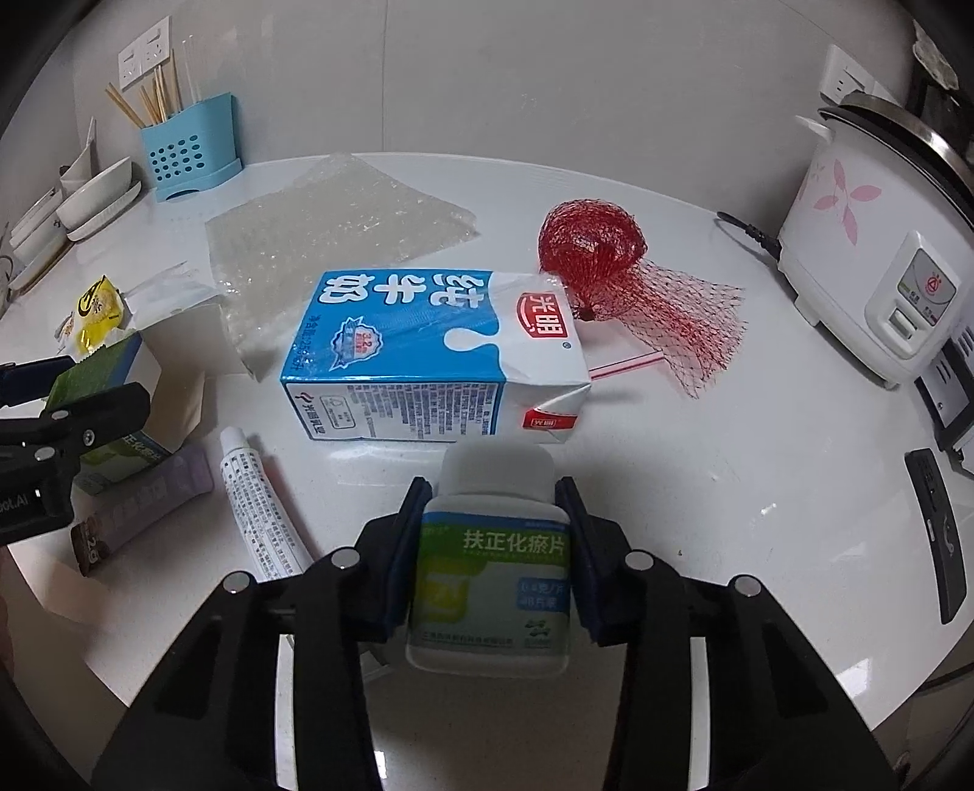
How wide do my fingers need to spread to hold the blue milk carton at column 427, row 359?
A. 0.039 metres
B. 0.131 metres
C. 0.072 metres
C. 0.072 metres
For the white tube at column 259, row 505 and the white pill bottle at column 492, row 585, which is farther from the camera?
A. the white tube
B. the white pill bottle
A. the white tube
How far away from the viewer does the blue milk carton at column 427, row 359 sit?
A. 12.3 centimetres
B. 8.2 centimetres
A. 12.3 centimetres
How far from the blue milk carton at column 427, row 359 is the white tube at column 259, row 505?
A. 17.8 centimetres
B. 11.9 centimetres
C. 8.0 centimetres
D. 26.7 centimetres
C. 8.0 centimetres
